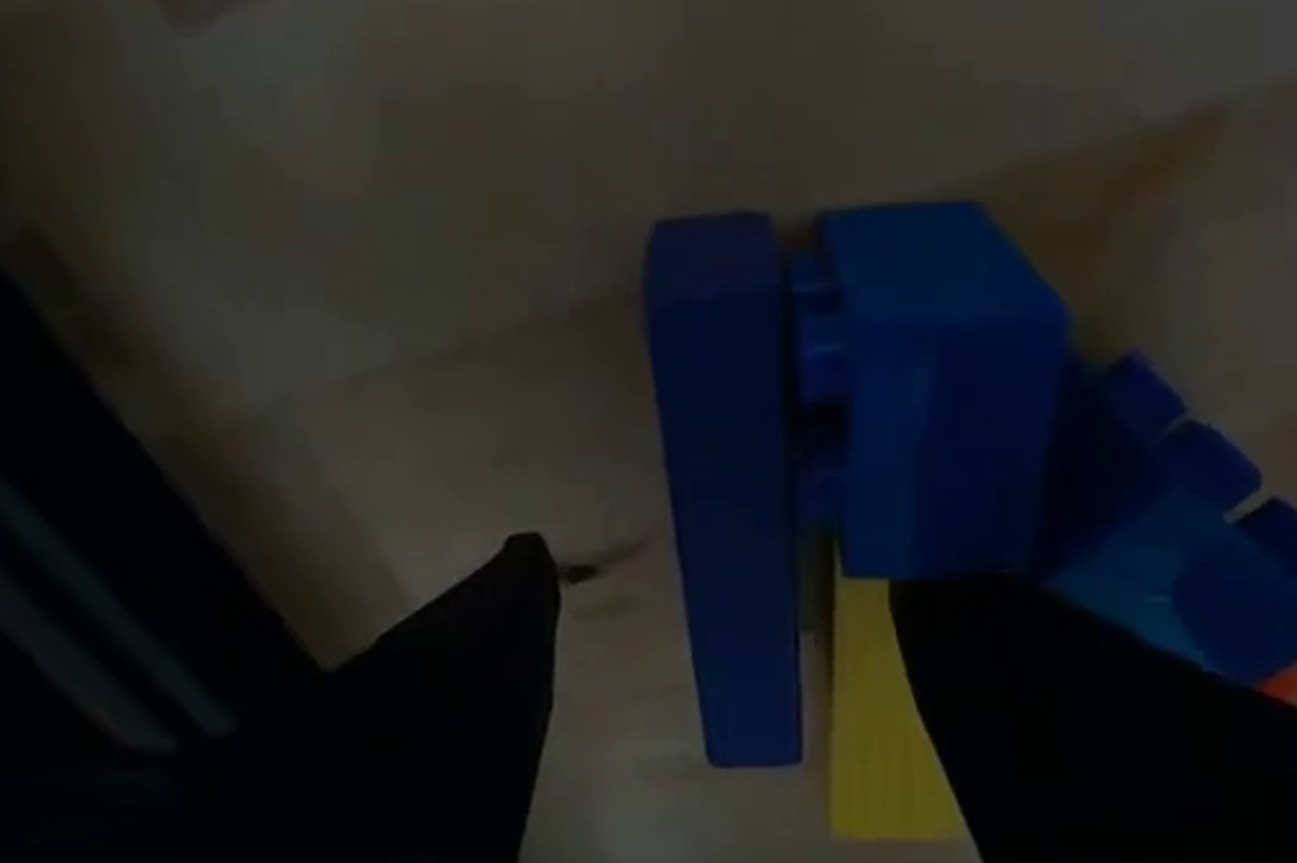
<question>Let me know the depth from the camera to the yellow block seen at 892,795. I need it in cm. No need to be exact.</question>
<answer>The depth is 14 cm.</answer>
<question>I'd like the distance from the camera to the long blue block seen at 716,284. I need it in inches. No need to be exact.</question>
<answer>3 in from the camera.</answer>
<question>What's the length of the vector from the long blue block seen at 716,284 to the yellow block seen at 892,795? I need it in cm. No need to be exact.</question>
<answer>roughly 10 cm</answer>
